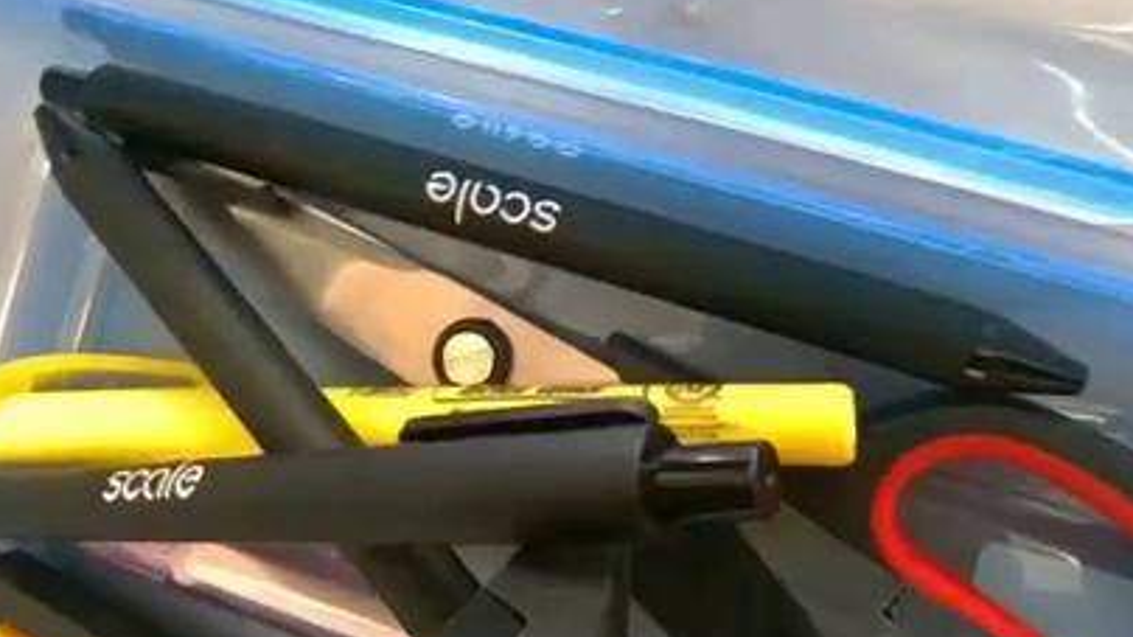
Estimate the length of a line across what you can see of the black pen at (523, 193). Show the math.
Real span ≈ 13.9 cm
Edges: (96, 67), (1069, 356)
Span in the image = √((1069 − 96)² + (356 − 67)²) = 1015 px
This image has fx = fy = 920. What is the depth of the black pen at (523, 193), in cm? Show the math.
Depth = focal length × real span / span in the image = 920 × 13.9 / 1015 = 12.6 cm
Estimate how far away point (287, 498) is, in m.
0.104
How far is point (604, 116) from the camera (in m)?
0.125
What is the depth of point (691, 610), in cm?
10.5
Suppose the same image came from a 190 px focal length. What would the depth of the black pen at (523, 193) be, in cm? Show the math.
Depth = focal length × real span / span in the image = 190 × 13.9 / 1015 = 2.6 cm
